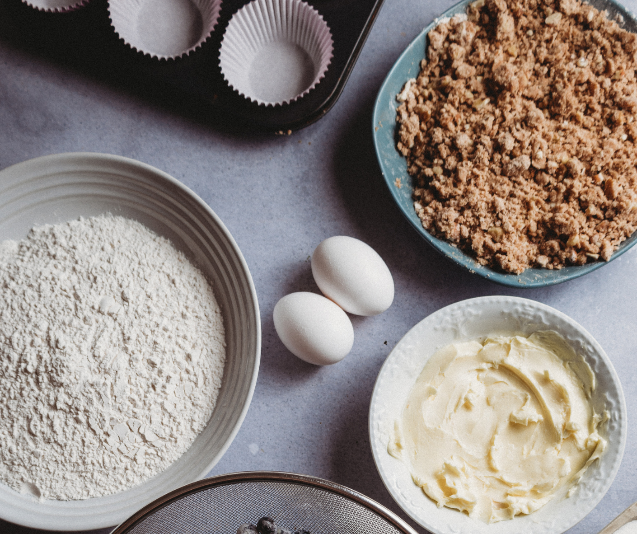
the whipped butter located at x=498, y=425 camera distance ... 15.3 inches.
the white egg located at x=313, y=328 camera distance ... 14.5 inches.
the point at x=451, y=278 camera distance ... 16.3 inches.
